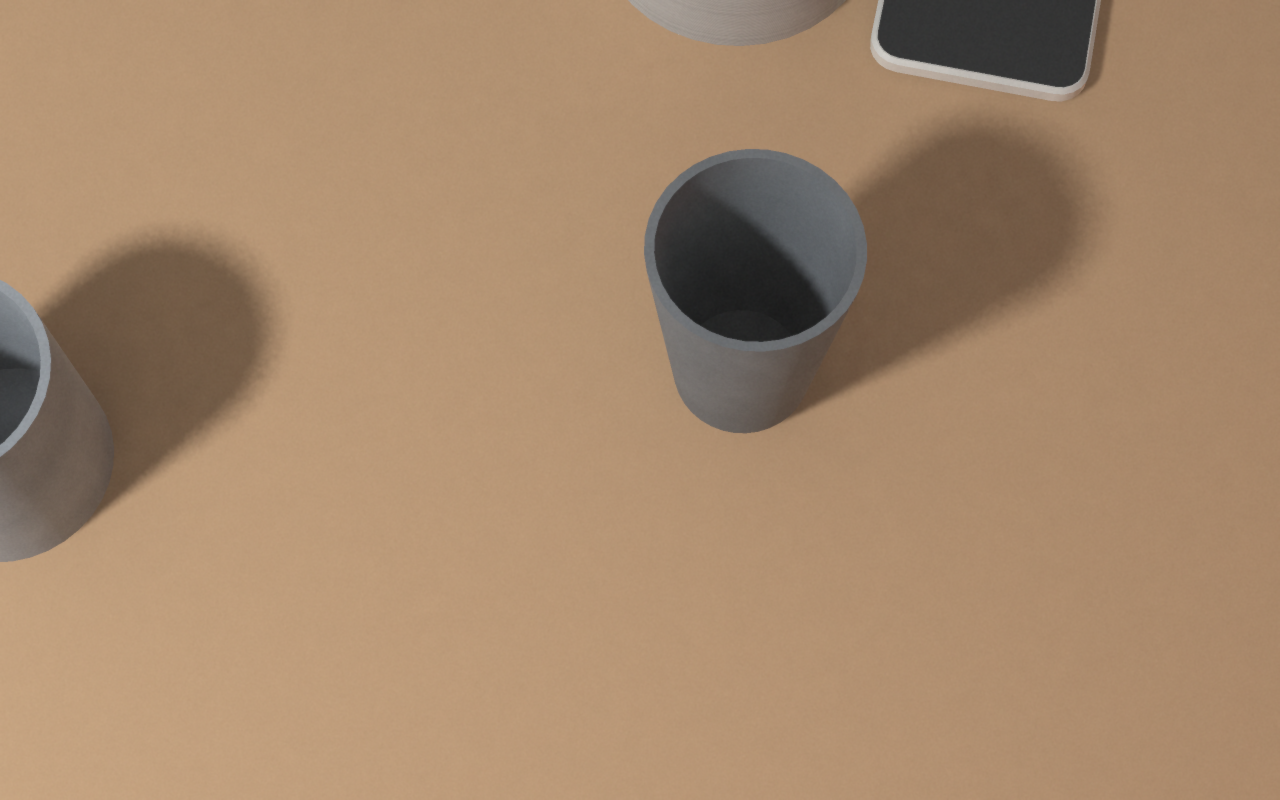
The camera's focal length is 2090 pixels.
Prompt: How far off is the cup near (751, 282) from whoever took this picture? In inches, please.
Response: 27.1

Prompt: distance camera the point at (1051, 89)
In inches, please.
Response: 28.8

Prompt: How far are the point at (855, 277) and the cup near (751, 282) from each other? In inches, please.
Response: 3.3

Prompt: What depth does the camera see the point at (1086, 688) at? In inches, please.
Response: 26.1

Prompt: Need depth of the point at (805, 153) from the camera. In inches, please.
Response: 28.8

Prompt: In this picture, how far from the camera is the point at (4, 381)? In inches, please.
Response: 27.4

